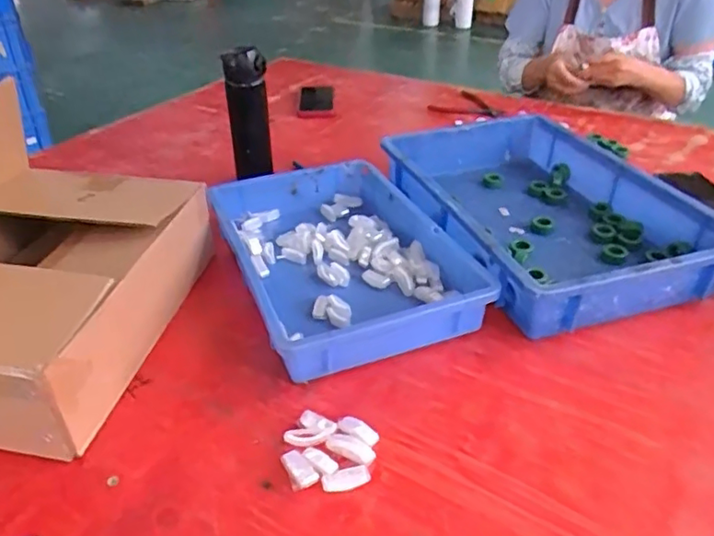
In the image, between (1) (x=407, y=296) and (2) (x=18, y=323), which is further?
(1) (x=407, y=296)

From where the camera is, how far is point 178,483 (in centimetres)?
50.1

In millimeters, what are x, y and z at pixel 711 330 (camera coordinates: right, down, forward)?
(395, 69, 678)

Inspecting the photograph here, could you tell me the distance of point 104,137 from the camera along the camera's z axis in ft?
3.56

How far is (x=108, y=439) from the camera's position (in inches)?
21.03

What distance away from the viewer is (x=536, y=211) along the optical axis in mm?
886

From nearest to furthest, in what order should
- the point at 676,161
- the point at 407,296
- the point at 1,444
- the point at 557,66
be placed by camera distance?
the point at 1,444 → the point at 407,296 → the point at 676,161 → the point at 557,66

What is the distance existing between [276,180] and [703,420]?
0.58 metres

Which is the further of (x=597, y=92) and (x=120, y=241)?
(x=597, y=92)

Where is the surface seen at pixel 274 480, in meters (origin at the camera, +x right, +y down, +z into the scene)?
(-0.070, 0.181, 0.500)

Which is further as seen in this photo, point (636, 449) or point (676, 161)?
point (676, 161)

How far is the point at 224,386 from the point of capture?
1.947 feet

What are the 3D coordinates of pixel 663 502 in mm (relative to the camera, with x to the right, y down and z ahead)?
(247, 189, 488)

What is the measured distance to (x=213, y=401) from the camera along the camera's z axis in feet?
1.90

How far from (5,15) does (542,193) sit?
7.038 feet

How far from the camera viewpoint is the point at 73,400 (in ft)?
1.60

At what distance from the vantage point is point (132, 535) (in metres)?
0.46

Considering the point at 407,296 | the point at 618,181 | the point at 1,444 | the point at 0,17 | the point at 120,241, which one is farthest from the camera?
the point at 0,17

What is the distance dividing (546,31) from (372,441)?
4.132 ft

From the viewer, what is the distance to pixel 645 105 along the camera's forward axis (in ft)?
4.60

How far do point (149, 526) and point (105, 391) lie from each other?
0.14 meters

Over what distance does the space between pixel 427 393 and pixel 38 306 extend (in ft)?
1.27

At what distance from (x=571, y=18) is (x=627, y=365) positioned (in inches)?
41.03
